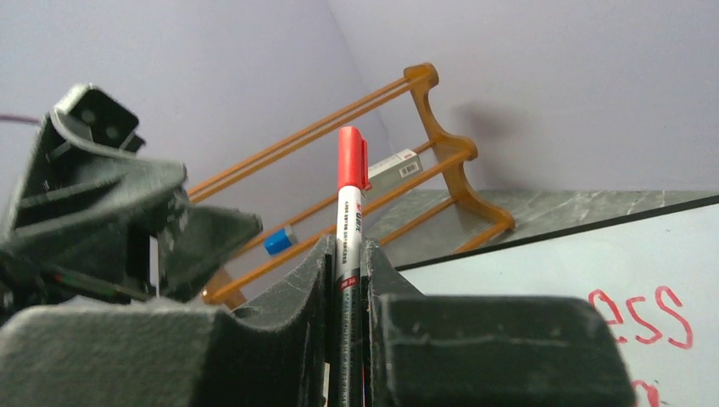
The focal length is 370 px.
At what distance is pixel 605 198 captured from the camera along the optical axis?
605 millimetres

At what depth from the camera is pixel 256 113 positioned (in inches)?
28.86

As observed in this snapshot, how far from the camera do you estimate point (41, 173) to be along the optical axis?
7.33 inches

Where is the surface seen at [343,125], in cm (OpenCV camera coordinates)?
(-3.5, -11.9, 57.1)

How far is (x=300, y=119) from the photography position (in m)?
0.794

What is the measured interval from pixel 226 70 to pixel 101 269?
0.590m

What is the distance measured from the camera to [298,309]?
0.081 m

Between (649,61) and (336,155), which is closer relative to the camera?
(649,61)

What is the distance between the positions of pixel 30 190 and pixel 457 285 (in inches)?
11.34

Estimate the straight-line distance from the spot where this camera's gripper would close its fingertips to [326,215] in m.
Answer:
0.527

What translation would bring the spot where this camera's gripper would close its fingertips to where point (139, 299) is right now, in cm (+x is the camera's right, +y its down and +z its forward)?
(-12.4, 3.8, 6.0)

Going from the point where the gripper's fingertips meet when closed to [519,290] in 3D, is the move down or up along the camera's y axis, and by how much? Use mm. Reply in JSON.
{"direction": "down", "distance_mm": 52}

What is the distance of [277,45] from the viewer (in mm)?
755

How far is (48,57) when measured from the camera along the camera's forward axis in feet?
1.782

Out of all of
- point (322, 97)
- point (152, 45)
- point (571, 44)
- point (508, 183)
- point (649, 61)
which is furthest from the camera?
point (322, 97)

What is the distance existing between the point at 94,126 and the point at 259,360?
283 millimetres

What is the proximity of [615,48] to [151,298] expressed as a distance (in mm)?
618

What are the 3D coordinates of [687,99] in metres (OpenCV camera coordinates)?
(0.427, -0.136, 0.484)

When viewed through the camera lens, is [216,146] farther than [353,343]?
Yes

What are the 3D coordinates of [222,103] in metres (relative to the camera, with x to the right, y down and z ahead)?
(-0.271, -0.186, 0.692)

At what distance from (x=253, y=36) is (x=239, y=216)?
24.41 inches

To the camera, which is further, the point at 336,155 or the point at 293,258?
the point at 336,155

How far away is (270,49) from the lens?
747 millimetres

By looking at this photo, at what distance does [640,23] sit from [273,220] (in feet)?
2.214

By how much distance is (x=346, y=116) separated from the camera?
1.862ft

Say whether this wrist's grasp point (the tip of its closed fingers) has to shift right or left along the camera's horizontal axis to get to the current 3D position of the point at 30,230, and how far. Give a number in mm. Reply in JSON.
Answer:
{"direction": "left", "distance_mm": 144}

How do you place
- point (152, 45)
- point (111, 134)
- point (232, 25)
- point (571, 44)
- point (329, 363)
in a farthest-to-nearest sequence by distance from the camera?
1. point (232, 25)
2. point (152, 45)
3. point (571, 44)
4. point (111, 134)
5. point (329, 363)
